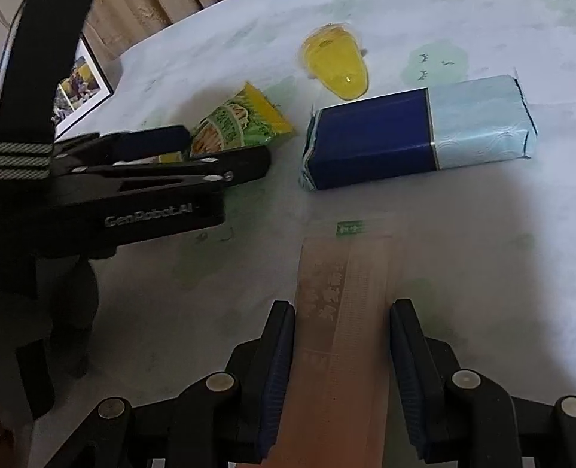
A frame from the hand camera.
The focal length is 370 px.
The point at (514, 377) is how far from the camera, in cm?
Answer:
Roughly 9.4cm from the viewpoint.
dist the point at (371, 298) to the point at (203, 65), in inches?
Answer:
Just about 14.3in.
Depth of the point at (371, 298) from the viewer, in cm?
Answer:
12.1cm.
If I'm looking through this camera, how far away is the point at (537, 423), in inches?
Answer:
The depth is 2.4in.
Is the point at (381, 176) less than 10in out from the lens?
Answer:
yes
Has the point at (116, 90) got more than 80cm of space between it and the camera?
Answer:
no
